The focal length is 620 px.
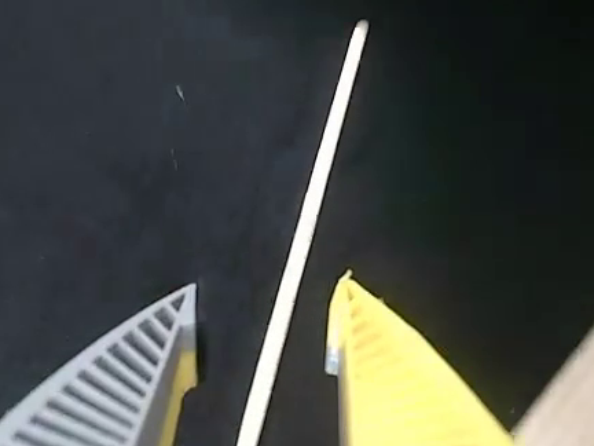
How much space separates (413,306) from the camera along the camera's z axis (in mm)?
238

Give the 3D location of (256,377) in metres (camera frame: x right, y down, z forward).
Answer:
(-0.014, 0.054, 0.221)

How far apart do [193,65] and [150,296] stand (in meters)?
0.098

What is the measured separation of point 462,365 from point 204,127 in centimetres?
13.2

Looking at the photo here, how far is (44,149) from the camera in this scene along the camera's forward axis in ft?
0.778

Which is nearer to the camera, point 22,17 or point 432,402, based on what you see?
point 432,402

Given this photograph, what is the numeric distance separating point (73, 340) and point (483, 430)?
165 millimetres

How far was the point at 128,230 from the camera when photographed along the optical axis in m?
0.232

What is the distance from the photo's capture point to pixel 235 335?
0.226 metres

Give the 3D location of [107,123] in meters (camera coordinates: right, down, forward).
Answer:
(-0.076, -0.040, 0.244)

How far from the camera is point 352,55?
26.6cm

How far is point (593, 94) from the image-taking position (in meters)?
0.274

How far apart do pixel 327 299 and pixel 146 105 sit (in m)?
0.106

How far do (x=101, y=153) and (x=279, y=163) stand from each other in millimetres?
71

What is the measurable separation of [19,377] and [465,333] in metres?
0.161

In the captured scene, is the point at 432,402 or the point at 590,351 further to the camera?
the point at 590,351

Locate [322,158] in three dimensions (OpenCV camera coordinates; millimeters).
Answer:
(10, -26, 251)

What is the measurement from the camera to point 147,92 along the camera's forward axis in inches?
9.83

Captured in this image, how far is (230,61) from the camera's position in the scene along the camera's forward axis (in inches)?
10.17

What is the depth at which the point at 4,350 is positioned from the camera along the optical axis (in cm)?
21.5
